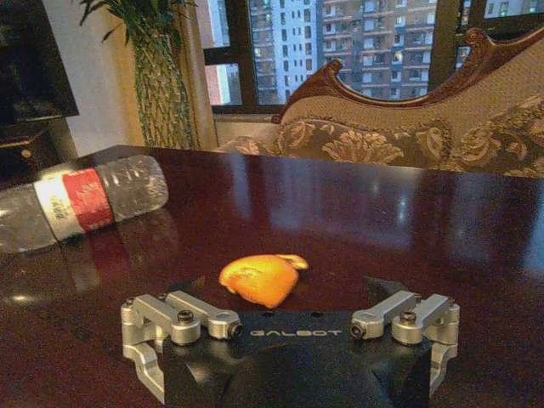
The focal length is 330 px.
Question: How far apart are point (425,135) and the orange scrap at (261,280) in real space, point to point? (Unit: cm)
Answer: 119.0 cm

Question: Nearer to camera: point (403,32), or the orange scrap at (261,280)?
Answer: The orange scrap at (261,280)

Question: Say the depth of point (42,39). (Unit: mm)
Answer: 1624 mm

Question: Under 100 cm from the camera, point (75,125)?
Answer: No

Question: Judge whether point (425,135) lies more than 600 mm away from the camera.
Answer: Yes

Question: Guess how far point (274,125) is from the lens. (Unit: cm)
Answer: 161.1 cm

